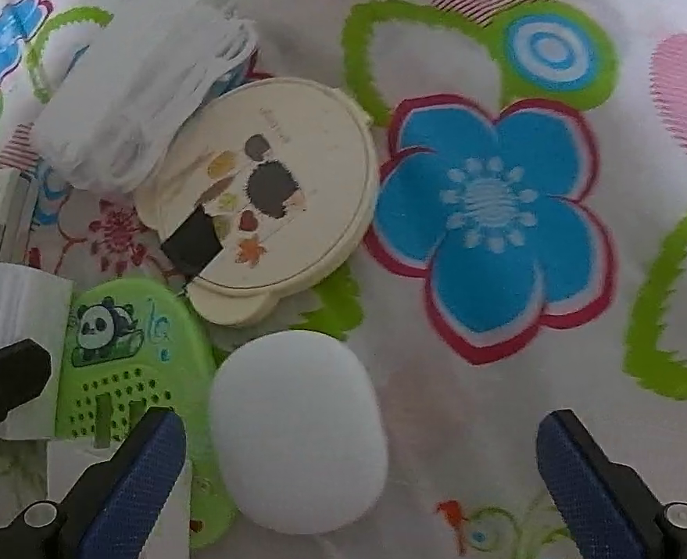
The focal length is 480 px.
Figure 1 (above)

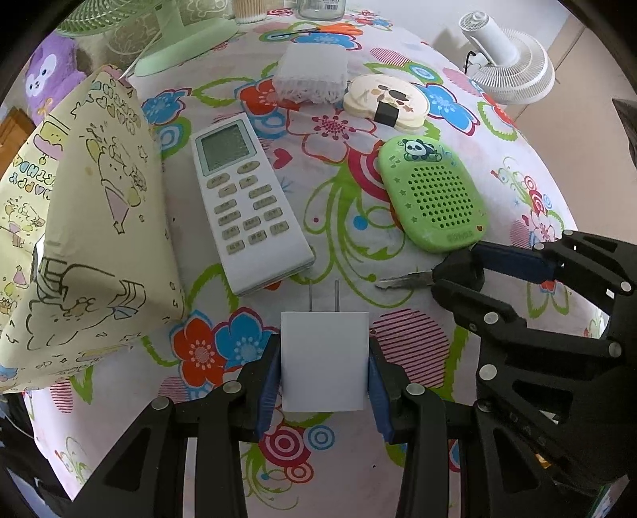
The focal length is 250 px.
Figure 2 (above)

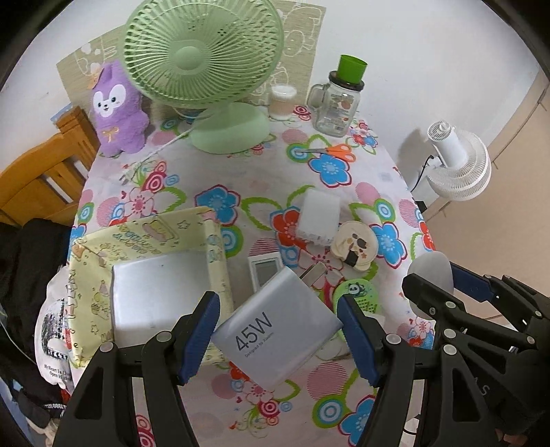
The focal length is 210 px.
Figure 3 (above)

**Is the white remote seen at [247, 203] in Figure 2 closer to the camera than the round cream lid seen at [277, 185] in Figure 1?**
yes

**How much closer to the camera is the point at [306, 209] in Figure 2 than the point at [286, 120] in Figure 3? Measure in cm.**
28.7 cm

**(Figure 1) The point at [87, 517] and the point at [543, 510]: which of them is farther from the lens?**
the point at [543, 510]

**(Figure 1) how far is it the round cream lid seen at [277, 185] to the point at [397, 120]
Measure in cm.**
about 4.4 cm

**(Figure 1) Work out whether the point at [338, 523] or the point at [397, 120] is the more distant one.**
the point at [397, 120]

